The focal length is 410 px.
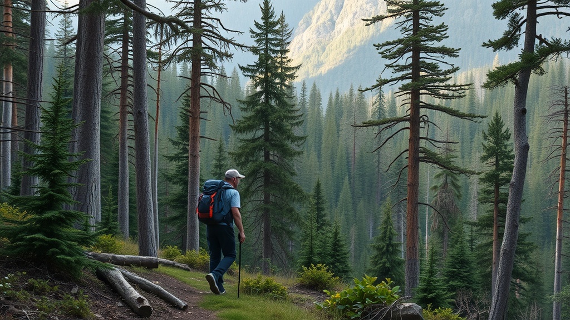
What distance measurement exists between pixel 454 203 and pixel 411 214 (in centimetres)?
2265

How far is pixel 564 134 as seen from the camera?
19.7 meters

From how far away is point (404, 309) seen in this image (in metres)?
5.76

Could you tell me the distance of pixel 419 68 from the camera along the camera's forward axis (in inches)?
555

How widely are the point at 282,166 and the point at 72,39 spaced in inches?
493

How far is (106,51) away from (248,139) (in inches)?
342

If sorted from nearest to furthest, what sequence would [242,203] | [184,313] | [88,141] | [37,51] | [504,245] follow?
[184,313], [88,141], [504,245], [37,51], [242,203]

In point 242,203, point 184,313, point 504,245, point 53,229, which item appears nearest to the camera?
point 53,229

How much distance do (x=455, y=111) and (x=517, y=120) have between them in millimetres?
3900

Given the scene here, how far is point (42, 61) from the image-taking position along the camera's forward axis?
12.5 meters

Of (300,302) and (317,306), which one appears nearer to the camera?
(317,306)

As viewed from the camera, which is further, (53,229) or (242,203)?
(242,203)

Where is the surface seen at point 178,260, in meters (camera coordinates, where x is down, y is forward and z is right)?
(2.68, 10.94, -2.84)

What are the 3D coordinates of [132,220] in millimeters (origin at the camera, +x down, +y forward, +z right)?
(4212, 28359, -10520)

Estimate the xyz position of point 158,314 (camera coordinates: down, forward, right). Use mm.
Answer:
(1915, 5070, -1564)

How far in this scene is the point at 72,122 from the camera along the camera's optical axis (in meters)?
5.48

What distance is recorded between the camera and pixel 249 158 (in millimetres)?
21594

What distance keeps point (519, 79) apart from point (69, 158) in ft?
37.2

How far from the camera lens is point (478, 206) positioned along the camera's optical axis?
5881 centimetres

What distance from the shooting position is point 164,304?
562cm

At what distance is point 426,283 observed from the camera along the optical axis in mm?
10398

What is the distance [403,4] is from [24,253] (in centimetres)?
1306

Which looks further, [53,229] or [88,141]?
[88,141]
